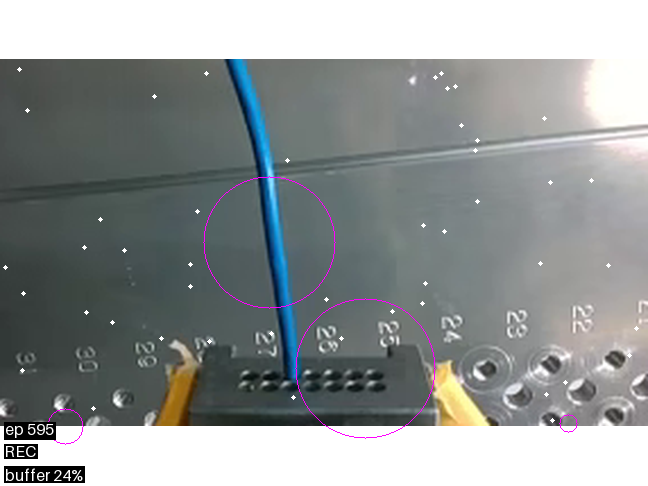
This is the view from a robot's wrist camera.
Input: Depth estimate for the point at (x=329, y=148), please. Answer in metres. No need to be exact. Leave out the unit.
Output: 0.21
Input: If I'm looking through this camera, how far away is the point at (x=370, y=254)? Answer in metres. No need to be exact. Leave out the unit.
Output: 0.21
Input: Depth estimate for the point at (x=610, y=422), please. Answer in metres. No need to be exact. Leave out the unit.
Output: 0.22
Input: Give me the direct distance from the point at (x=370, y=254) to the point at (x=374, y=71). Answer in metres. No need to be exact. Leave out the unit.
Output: 0.05
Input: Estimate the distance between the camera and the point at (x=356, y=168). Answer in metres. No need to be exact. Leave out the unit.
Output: 0.21
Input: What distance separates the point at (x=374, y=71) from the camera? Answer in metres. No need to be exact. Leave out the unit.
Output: 0.20
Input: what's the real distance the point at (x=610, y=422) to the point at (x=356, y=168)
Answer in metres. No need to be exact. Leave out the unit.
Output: 0.12
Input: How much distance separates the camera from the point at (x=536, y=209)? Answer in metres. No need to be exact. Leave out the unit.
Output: 0.21
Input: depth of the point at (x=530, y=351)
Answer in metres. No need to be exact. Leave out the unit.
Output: 0.22
